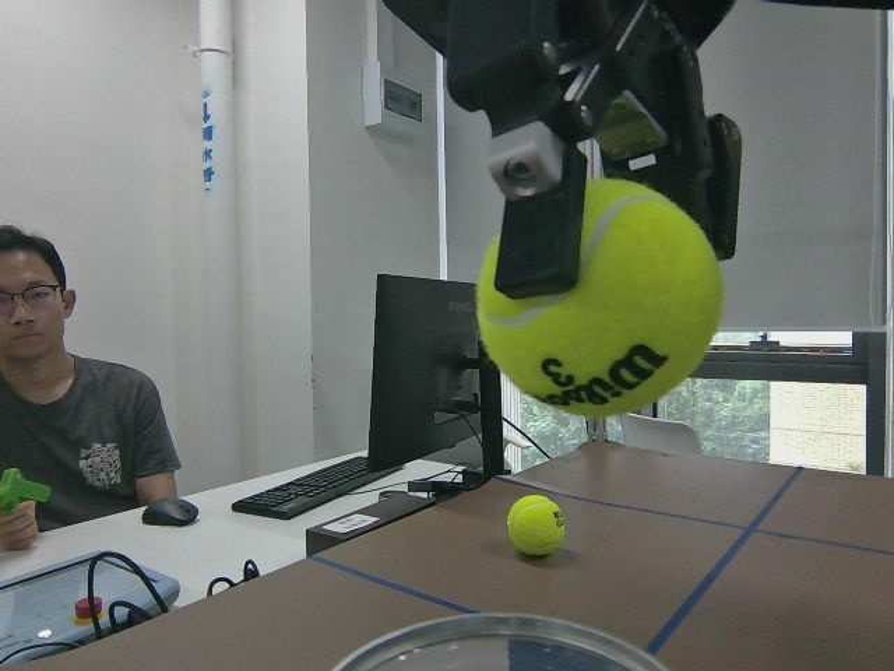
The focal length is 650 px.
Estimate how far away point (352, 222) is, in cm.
254.9
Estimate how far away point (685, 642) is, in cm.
55.9
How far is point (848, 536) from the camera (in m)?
0.80
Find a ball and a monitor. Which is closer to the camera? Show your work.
Ball: at (601, 348), depth: about 20.0 cm
Monitor: at (436, 380), depth: about 119.0 cm
Depths: 20.0 < 119.0
Closer: ball
